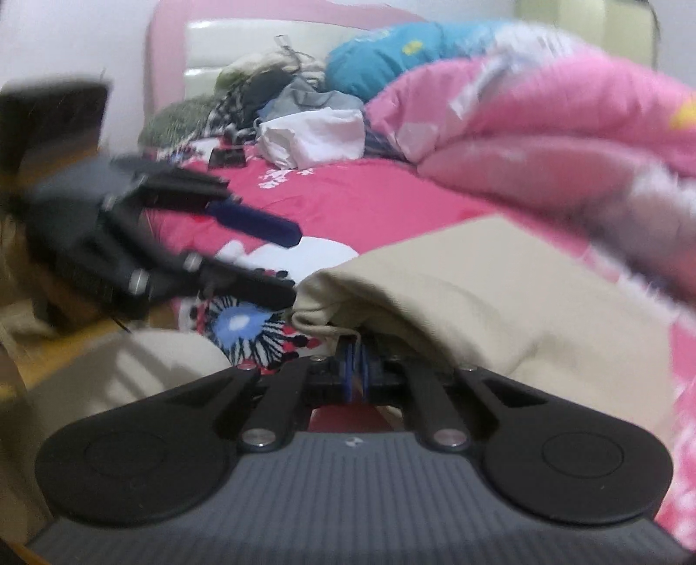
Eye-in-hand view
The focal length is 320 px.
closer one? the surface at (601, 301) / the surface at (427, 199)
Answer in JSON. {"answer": "surface at (601, 301)"}
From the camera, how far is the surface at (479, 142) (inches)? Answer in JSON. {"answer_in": 18.8}
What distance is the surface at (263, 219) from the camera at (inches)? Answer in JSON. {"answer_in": 7.6}
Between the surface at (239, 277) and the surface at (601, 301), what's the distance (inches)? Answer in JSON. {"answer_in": 9.7}
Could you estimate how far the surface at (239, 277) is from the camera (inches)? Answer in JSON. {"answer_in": 5.3}
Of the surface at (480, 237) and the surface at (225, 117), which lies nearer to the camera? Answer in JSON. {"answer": "surface at (480, 237)"}
